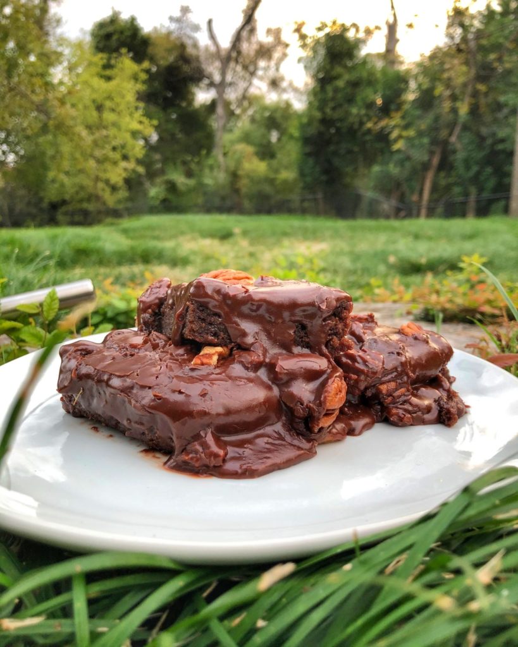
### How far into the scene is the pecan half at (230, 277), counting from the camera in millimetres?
About 284 mm.

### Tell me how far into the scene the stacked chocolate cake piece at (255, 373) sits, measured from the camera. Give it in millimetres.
About 272 mm.

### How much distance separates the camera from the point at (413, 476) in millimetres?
About 267 mm.

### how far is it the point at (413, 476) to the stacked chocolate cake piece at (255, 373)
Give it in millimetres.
About 63 mm.

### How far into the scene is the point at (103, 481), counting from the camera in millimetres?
About 265 mm.

